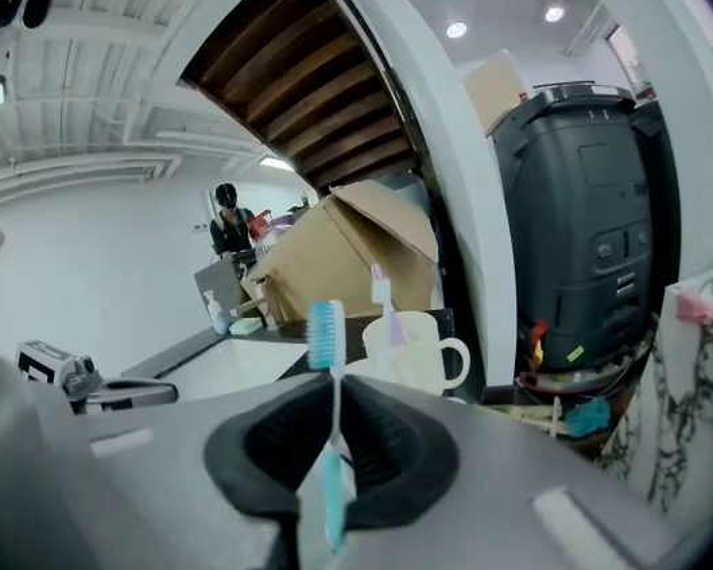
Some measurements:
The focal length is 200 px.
distance from camera to the light blue toothbrush @ (328, 336) (meters): 0.1
the surface at (182, 239) camera range (meters): 1.9
Euclidean distance the light blue toothbrush @ (328, 336) to the surface at (283, 173) (meters): 4.2
the surface at (283, 173) compared to the surface at (197, 317), nearer: surface at (197, 317)
the surface at (245, 170) distance to camera (meters): 2.7
depth margin the surface at (224, 108) over the surface at (244, 317) (meters): 0.4
the surface at (271, 111) distance from viewpoint (meters): 1.3
